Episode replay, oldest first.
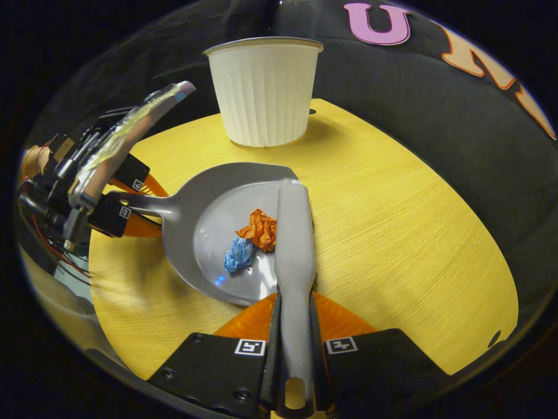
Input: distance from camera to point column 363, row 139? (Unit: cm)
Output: 37 cm
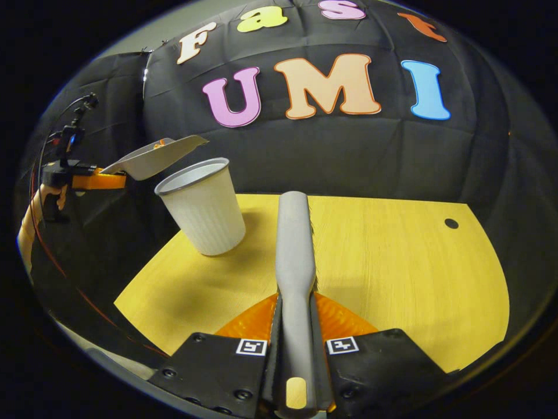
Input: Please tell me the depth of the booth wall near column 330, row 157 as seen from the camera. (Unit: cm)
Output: 69 cm
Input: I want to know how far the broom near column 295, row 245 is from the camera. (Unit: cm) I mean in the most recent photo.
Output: 14 cm
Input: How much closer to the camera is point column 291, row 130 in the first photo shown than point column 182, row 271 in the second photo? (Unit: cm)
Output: 14 cm
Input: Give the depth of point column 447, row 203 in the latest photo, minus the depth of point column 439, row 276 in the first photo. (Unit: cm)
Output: 34 cm
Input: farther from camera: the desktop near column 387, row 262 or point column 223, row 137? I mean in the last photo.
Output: Point column 223, row 137
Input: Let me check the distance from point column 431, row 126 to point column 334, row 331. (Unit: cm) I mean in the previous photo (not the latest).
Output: 49 cm
